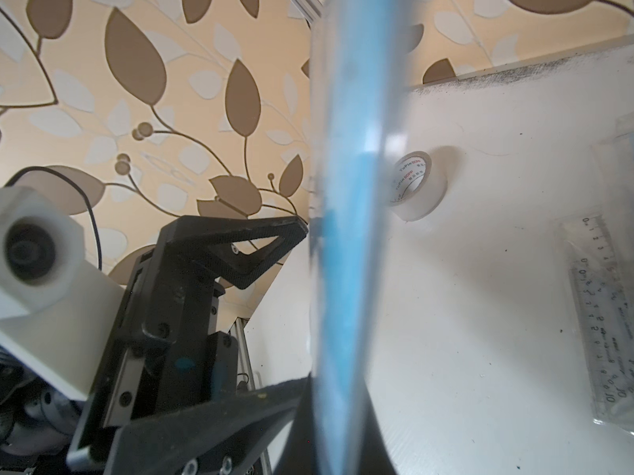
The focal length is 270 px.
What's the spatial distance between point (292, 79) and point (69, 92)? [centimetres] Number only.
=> 44.8
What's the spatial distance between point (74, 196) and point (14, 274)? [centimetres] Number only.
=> 59.8
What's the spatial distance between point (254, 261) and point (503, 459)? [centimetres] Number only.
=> 25.4
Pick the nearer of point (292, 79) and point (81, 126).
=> point (81, 126)
